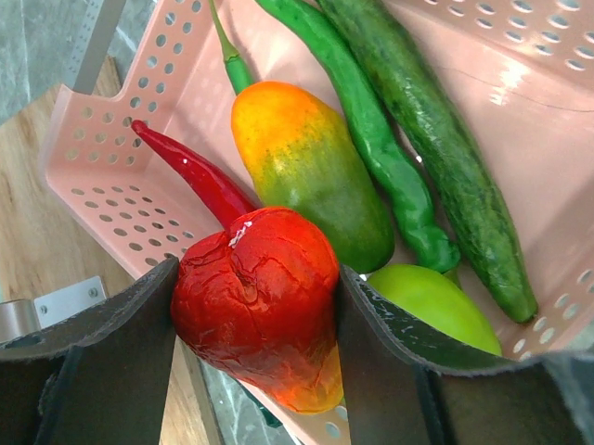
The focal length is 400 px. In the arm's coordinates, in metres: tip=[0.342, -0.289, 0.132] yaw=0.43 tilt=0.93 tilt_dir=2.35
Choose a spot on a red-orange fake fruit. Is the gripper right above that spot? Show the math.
Red-orange fake fruit: at (257, 297)
Going straight down, the gripper lands at: (262, 271)
Offset right in the picture ~ 0.016 m
Offset up in the picture ~ -0.002 m
Picture right, in the arm's axes = (cos(yaw), sin(yaw)) = (cos(0.43), sin(0.43)) = (0.909, 0.417)
Picture up, in the arm's axes = (-sin(yaw), cos(yaw)) = (-0.417, 0.909)
Move = offset right * picture right + offset up * picture up = 0.016 * (0.909, 0.417) + (-0.002) * (-0.417, 0.909) = (0.015, 0.005) m
Target = tip + move = (0.342, -0.289) + (0.015, 0.005) = (0.357, -0.284) m
Length of the move = sqrt(0.015**2 + 0.005**2) = 0.016 m
Lined up (within 0.02 m)? 0.016 < 0.02, so yes
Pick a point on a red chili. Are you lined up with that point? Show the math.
Red chili: at (192, 171)
Going straight down, the gripper lands at: (262, 271)
Offset right in the picture ~ -0.096 m
Offset up in the picture ~ 0.048 m
Picture right, in the arm's axes = (cos(yaw), sin(yaw)) = (cos(0.43), sin(0.43)) = (0.909, 0.417)
Picture up, in the arm's axes = (-sin(yaw), cos(yaw)) = (-0.417, 0.909)
Move = offset right * picture right + offset up * picture up = -0.096 * (0.909, 0.417) + 0.048 * (-0.417, 0.909) = (-0.107, 0.004) m
Target = tip + move = (0.342, -0.289) + (-0.107, 0.004) = (0.235, -0.285) m
Length of the move = sqrt((-0.107)**2 + 0.004**2) = 0.107 m
Lined up (within 0.02 m)? 0.107 >= 0.02, so no
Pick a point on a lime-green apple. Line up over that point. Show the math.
Lime-green apple: at (433, 306)
Going straight down, the gripper lands at: (262, 271)
Offset right in the picture ~ 0.057 m
Offset up in the picture ~ -0.017 m
Picture right, in the arm's axes = (cos(yaw), sin(yaw)) = (cos(0.43), sin(0.43)) = (0.909, 0.417)
Picture up, in the arm's axes = (-sin(yaw), cos(yaw)) = (-0.417, 0.909)
Move = offset right * picture right + offset up * picture up = 0.057 * (0.909, 0.417) + (-0.017) * (-0.417, 0.909) = (0.059, 0.008) m
Target = tip + move = (0.342, -0.289) + (0.059, 0.008) = (0.401, -0.281) m
Length of the move = sqrt(0.059**2 + 0.008**2) = 0.060 m
Lined up already (within 0.02 m)? 0.060 >= 0.02, so no
